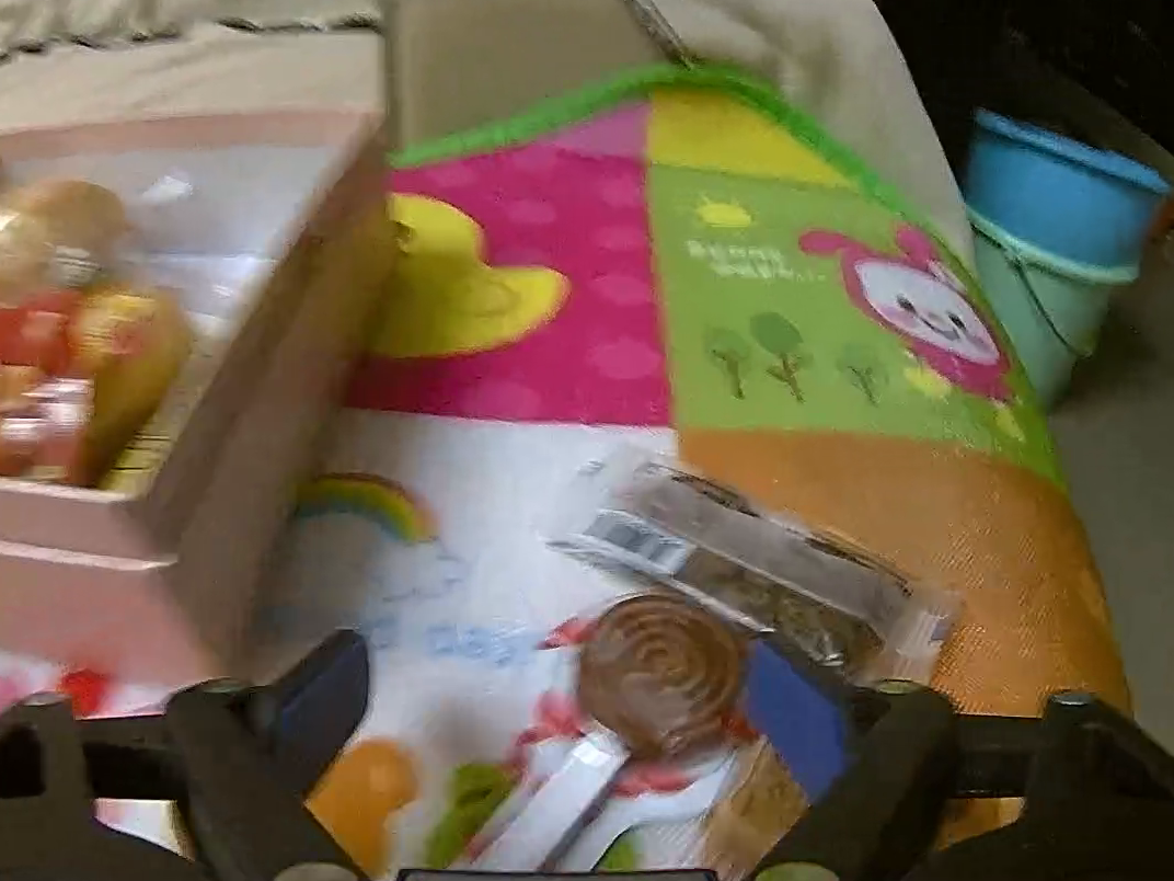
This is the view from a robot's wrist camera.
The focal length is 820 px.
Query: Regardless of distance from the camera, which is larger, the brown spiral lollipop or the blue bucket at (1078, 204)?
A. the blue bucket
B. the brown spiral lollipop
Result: A
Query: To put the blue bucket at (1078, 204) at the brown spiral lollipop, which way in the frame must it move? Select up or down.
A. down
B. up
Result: A
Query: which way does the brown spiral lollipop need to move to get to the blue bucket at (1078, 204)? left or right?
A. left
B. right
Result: B
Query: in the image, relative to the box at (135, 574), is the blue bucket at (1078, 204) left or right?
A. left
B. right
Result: B
